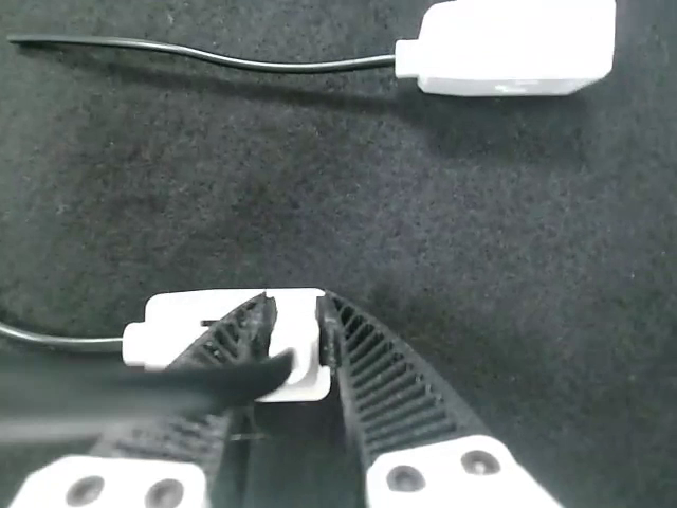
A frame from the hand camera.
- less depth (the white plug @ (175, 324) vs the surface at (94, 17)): The white plug @ (175, 324)
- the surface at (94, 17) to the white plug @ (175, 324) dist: 0.110 meters
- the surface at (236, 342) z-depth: 0.110 meters
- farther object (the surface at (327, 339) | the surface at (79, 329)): The surface at (79, 329)
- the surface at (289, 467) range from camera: 0.138 meters
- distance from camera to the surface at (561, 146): 0.148 meters
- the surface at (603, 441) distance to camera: 0.135 meters
